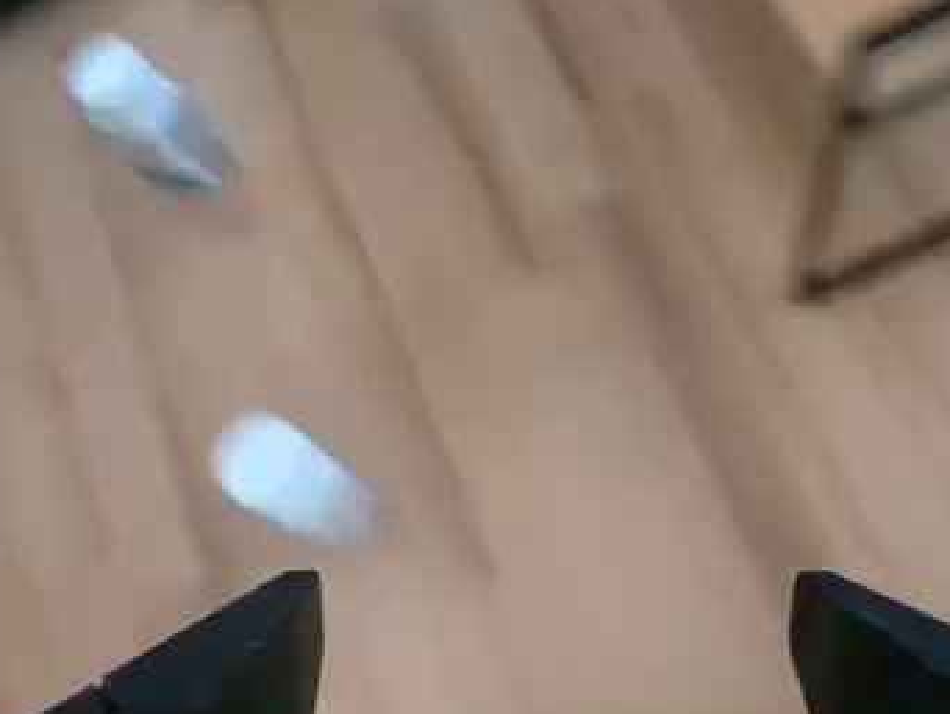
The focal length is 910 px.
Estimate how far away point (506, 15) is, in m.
0.512
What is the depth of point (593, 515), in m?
0.428
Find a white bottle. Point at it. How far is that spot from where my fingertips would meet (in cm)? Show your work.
Where the fingertips would meet: at (569, 603), depth ≈ 10.9 cm
White bottle: at (140, 109), depth ≈ 45.9 cm
Ahead = object depth - fingertip depth = 45.9 - 10.9 = 35.0 cm
Right of the fingertips ≈ -18.5 cm
Down from the fingertips ≈ -19.2 cm
Straight-line distance = √(ahead² + right² + down²) = √(35.0² + (-18.5)² + (-19.2)²) = 44.0 cm
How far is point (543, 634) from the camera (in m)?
0.418
